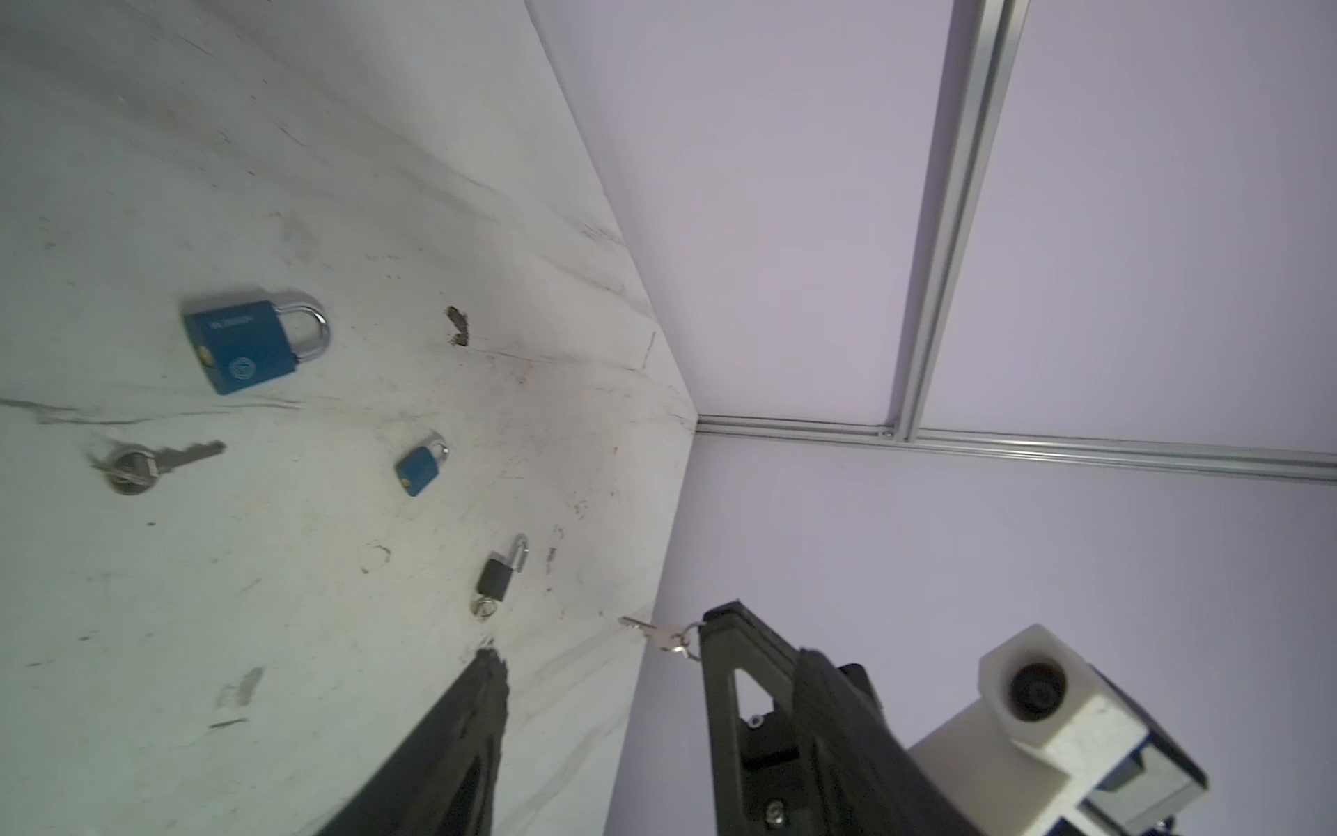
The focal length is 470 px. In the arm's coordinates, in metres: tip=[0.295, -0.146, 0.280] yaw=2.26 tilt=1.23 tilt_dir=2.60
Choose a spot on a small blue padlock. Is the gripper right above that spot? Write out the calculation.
Small blue padlock: at (419, 468)
Going straight down, the gripper lands at: (25, 515)
Error right in the image ~ 0.171 m
Error up in the image ~ -0.023 m (measured parallel to the ground, though from here the point appears above the landing spot)
Image right, in the arm's axes = (cos(yaw), sin(yaw)) = (cos(2.26), sin(2.26)) = (-0.636, 0.772)
Image up, in the arm's axes = (-sin(yaw), cos(yaw)) = (-0.772, -0.636)
Move = error right * image right + error up * image up = 0.171 * (-0.636, 0.772) + (-0.023) * (-0.772, -0.636) = (-0.091, 0.147) m
Goal = tip + move = (0.295, -0.146) + (-0.091, 0.147) = (0.204, 0.001) m
Length of the move = sqrt((-0.091)**2 + 0.147**2) = 0.173 m
Lined up (within 0.02 m)? 0.173 >= 0.02, so no
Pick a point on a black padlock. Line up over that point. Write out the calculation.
Black padlock: at (499, 576)
Going straight down, the gripper lands at: (25, 515)
Error right in the image ~ 0.245 m
Error up in the image ~ -0.134 m
Image right, in the arm's axes = (cos(yaw), sin(yaw)) = (cos(2.26), sin(2.26)) = (-0.636, 0.772)
Image up, in the arm's axes = (-sin(yaw), cos(yaw)) = (-0.772, -0.636)
Move = error right * image right + error up * image up = 0.245 * (-0.636, 0.772) + (-0.134) * (-0.772, -0.636) = (-0.052, 0.274) m
Goal = tip + move = (0.295, -0.146) + (-0.052, 0.274) = (0.243, 0.128) m
Length of the move = sqrt((-0.052)**2 + 0.274**2) = 0.279 m
Lined up to begin with (within 0.02 m)? 0.279 >= 0.02, so no
